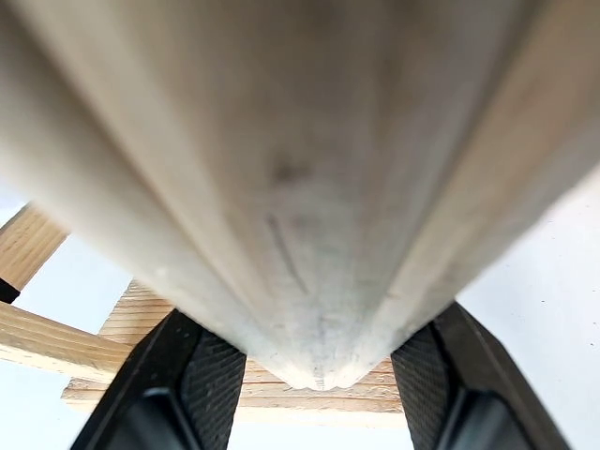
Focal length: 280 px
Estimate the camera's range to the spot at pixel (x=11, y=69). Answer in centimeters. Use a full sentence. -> Looking through the camera, the spot at pixel (x=11, y=69) is about 3.2 cm away.
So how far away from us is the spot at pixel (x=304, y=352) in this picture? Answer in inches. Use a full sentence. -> Along the camera's viewing axis, the spot at pixel (x=304, y=352) is 2.8 in out.
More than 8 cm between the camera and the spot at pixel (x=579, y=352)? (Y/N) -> Y
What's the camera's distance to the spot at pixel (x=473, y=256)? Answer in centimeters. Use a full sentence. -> The camera is separated from the spot at pixel (x=473, y=256) by 5.2 cm.
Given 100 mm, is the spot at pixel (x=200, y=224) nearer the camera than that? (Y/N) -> Y
